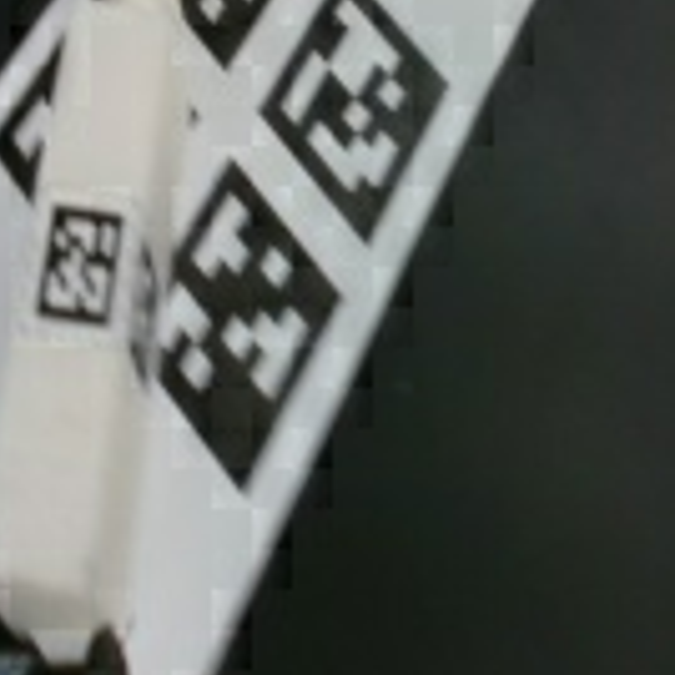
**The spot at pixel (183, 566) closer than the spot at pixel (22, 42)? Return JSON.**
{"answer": true}

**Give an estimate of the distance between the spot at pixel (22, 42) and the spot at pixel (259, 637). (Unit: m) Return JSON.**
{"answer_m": 0.146}

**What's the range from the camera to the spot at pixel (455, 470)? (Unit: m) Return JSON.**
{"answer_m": 0.241}

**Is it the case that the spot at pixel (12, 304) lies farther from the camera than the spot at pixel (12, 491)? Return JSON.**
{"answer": true}

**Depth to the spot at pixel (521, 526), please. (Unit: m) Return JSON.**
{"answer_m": 0.236}

